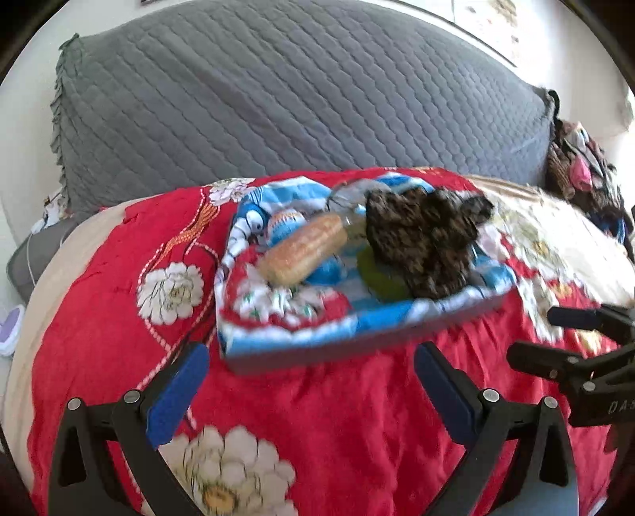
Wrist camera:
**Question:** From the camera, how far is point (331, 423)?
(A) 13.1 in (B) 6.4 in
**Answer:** B

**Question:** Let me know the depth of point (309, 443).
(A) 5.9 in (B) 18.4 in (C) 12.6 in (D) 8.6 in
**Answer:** A

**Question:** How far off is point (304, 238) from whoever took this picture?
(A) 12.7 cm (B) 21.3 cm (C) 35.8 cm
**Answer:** B

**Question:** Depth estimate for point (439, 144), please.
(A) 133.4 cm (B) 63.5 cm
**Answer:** B

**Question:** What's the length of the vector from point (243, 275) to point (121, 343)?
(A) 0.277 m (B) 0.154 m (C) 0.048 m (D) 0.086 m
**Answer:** B

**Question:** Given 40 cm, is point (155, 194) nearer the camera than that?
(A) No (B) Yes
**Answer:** A

